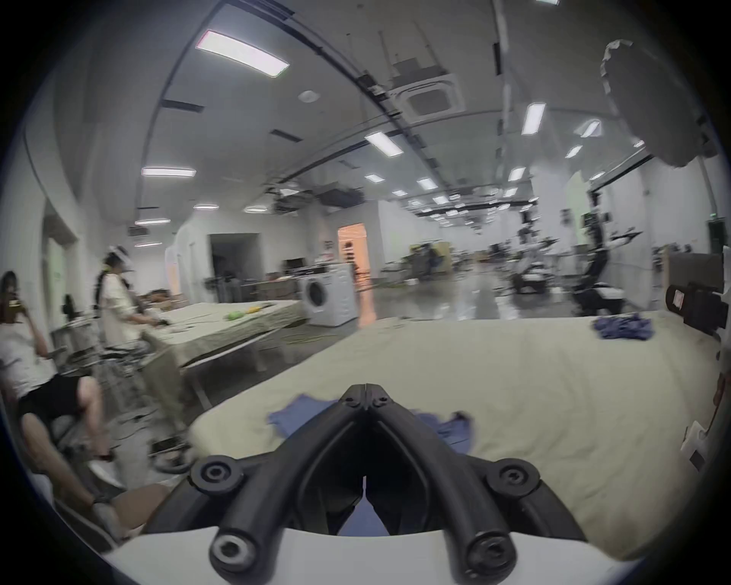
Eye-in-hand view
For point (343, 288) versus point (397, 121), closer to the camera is point (343, 288).
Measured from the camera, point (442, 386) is 0.53 m away.
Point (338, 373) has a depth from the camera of 0.68 m.
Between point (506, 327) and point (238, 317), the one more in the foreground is point (506, 327).
